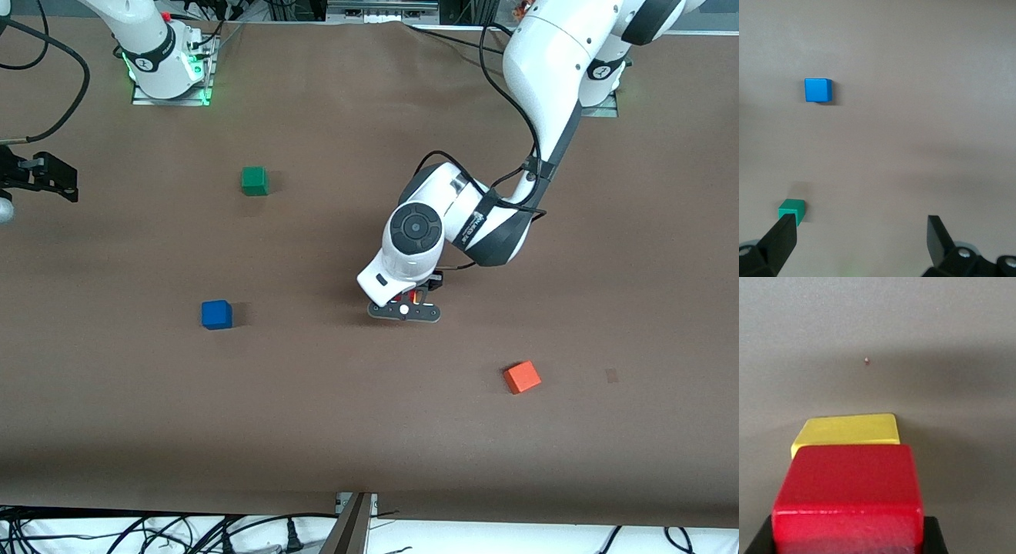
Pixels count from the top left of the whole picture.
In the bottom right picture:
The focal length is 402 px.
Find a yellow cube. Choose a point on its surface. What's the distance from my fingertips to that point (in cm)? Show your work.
Where the fingertips would meet: at (851, 537), depth: about 16.4 cm
Yellow cube: at (845, 431), depth: about 20.3 cm
Forward = object depth - fingertip depth = 20.3 - 16.4 = 3.9 cm
Right of the fingertips: about -0.6 cm
Down from the fingertips: about -3.9 cm
Total distance = sqrt(forward^2 + right^2 + down^2) = sqrt(3.9^2 + (-0.6)^2 + (-3.9)^2) = 5.5 cm
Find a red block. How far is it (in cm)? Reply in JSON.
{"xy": [848, 530], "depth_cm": 13.3}
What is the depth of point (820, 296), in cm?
21.2
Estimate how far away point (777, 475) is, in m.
0.232
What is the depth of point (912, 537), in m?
0.134
